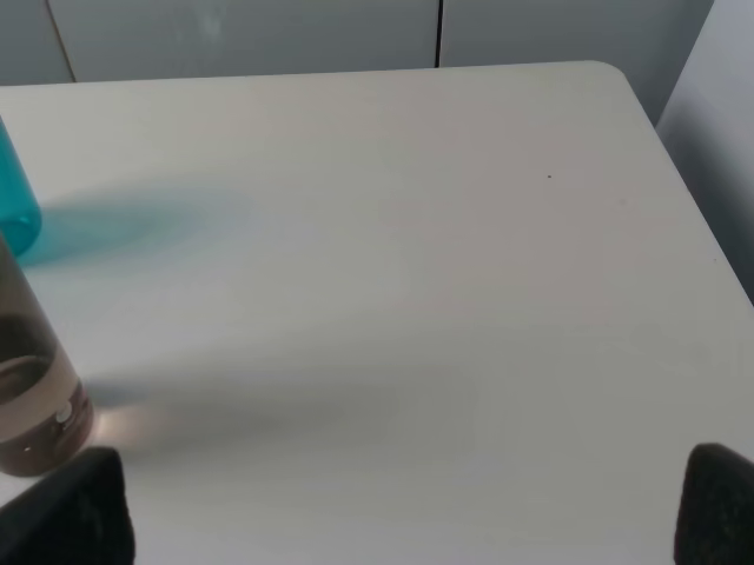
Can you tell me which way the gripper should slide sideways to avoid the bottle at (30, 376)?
right
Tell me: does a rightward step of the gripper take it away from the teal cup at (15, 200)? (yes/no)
yes
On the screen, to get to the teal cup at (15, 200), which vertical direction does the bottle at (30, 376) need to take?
up
